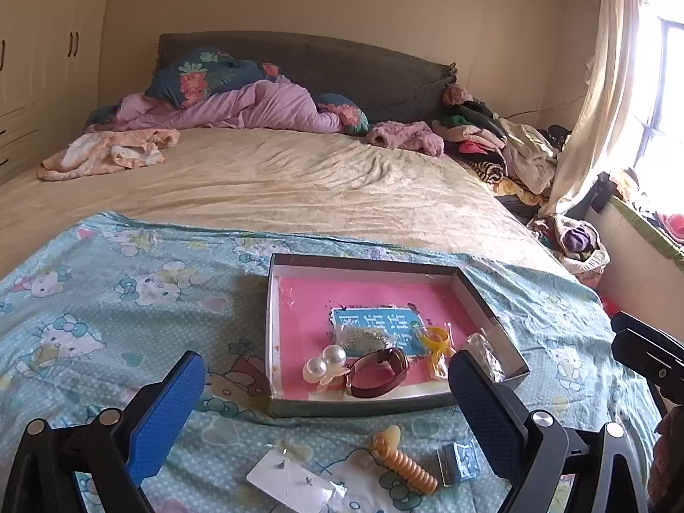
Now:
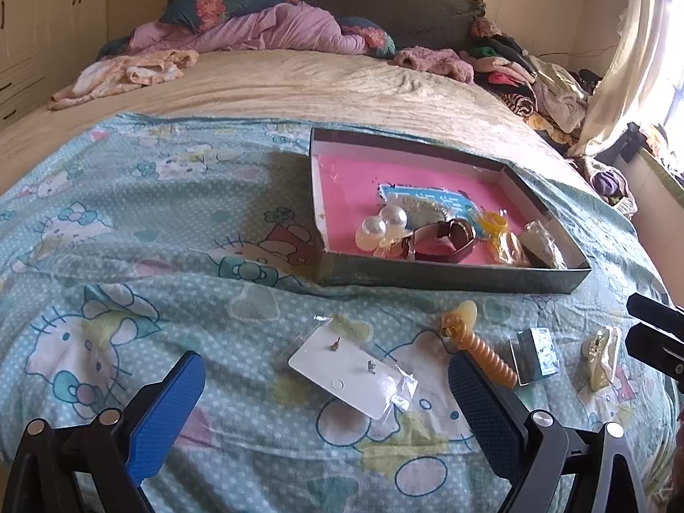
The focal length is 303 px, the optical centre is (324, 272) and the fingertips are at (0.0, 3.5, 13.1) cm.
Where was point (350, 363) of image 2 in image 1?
[292, 478]
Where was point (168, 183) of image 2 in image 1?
[147, 309]
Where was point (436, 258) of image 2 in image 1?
[368, 391]
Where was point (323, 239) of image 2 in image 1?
[271, 385]
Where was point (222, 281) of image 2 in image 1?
[195, 414]
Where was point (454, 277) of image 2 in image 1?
[384, 406]
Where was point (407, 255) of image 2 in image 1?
[345, 387]
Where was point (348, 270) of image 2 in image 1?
[292, 409]
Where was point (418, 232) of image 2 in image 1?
[358, 363]
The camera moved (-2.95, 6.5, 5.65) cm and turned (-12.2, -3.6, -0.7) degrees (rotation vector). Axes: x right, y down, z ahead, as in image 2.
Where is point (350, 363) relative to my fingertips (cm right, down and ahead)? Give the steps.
Same point in image 1: (292, 478)
Lens distortion: too large to triangulate
Depth by eye: about 18.3 cm
Right of the camera: about 1.6 cm
Down from the camera: about 5.7 cm
Offset = (right, down, depth) - fingertips = (1.6, 5.7, 18.3) - (0.0, 3.5, 13.1) = (1.6, 2.2, 5.2) cm
Between the fingers? no
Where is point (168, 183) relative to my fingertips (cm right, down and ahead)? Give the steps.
Same point in image 1: (147, 309)
Lens distortion: too large to triangulate
Depth by eye: about 27.4 cm
Right of the camera: about -16.2 cm
Down from the camera: about -9.2 cm
Offset = (right, down, depth) - fingertips = (-16.2, -9.2, 27.4) - (0.0, 3.5, 13.1) = (-16.2, -12.7, 14.3) cm
Between the fingers? no
